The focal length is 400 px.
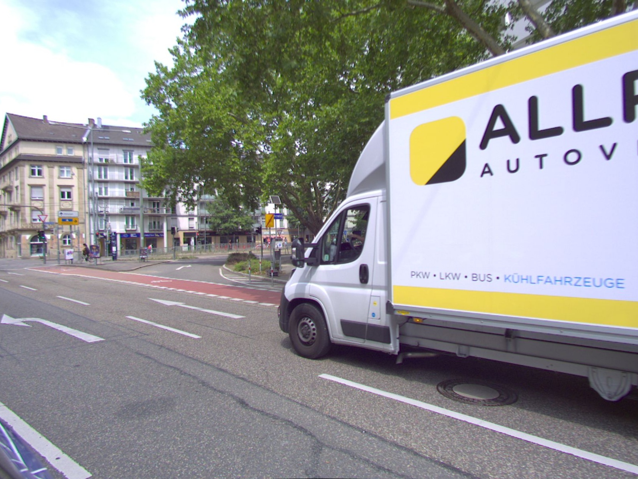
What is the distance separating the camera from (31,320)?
8.31 m

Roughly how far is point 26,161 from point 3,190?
31.2ft

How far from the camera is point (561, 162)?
3060 millimetres

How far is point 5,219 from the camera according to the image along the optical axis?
72.3 metres

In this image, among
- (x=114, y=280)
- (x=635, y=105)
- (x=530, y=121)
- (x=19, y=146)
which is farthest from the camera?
(x=19, y=146)

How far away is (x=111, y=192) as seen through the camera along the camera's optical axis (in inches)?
2679

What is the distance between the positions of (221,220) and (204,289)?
2389 inches

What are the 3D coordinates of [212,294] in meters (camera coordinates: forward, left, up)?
(12.56, 3.35, -1.69)

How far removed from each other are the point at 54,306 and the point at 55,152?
67090mm

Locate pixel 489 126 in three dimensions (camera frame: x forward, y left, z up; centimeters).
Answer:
(341, -147, 94)

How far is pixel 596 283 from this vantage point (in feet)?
9.47

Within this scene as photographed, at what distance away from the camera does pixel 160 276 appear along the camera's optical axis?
826 inches

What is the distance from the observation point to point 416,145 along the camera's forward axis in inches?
163

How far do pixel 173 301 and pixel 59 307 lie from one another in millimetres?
2736

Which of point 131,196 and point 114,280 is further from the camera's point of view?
point 131,196

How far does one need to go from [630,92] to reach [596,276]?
1257 mm

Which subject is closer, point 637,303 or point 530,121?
point 637,303

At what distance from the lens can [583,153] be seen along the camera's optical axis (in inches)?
116

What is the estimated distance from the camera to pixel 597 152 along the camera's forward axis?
2899 millimetres

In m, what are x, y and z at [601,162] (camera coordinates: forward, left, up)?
(2.87, -2.05, 0.55)

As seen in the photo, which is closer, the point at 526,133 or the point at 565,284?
the point at 565,284

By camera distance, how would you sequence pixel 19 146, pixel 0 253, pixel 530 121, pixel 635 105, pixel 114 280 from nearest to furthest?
pixel 635 105, pixel 530 121, pixel 114 280, pixel 19 146, pixel 0 253

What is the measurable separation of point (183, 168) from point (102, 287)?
50.5 feet
